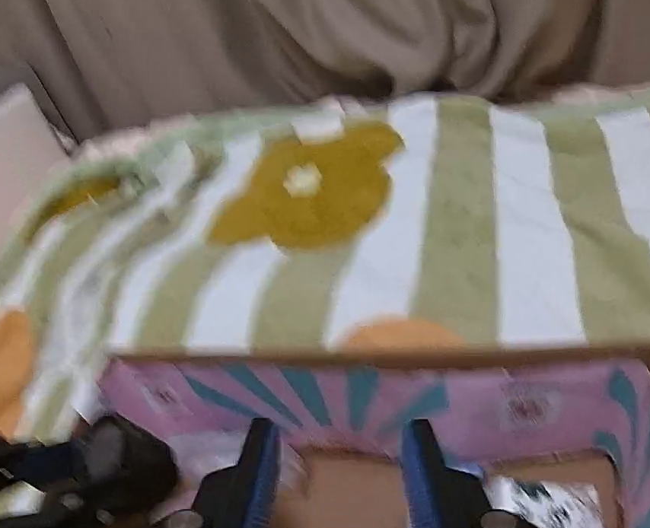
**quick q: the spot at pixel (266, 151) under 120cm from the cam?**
Yep

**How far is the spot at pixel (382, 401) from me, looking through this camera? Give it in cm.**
About 22.7cm

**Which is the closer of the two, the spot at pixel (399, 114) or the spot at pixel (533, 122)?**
The spot at pixel (533, 122)

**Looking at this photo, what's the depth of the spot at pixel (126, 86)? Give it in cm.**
About 98.7cm

